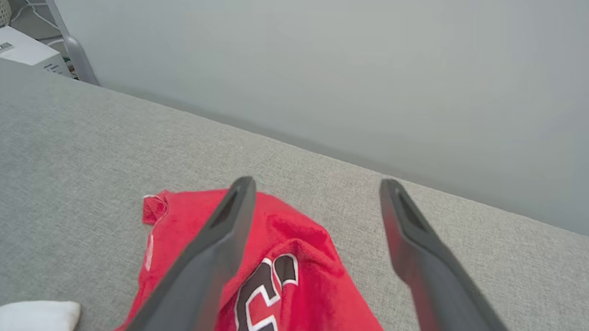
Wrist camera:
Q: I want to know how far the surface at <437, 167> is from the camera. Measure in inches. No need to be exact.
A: ~21 inches
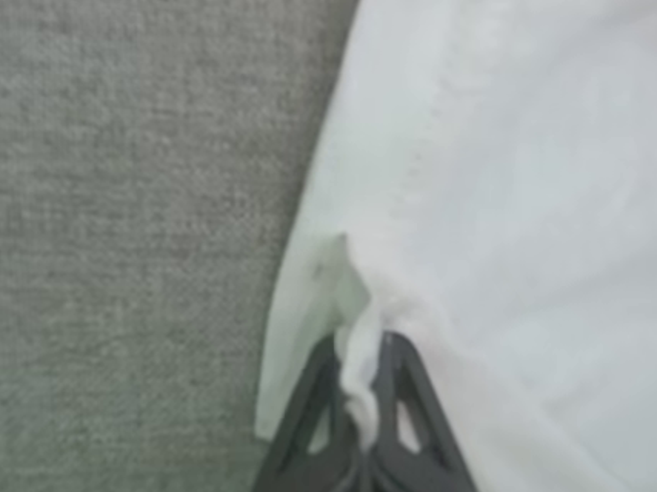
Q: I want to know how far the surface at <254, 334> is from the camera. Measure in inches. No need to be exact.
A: ~4 inches
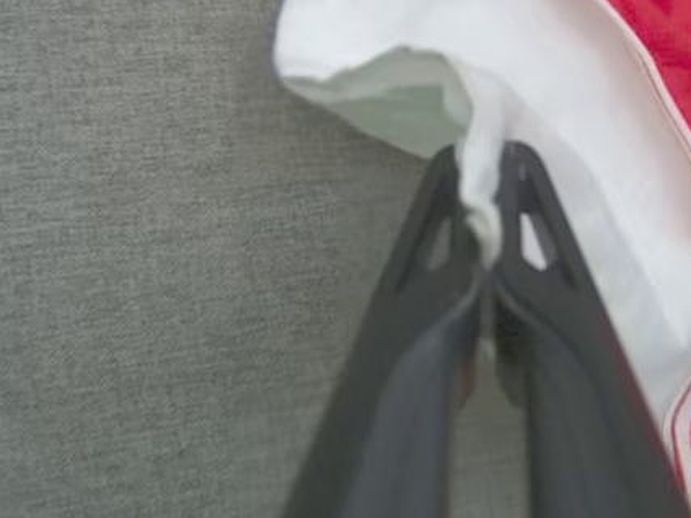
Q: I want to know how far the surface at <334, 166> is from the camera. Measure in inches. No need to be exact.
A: ~7 inches
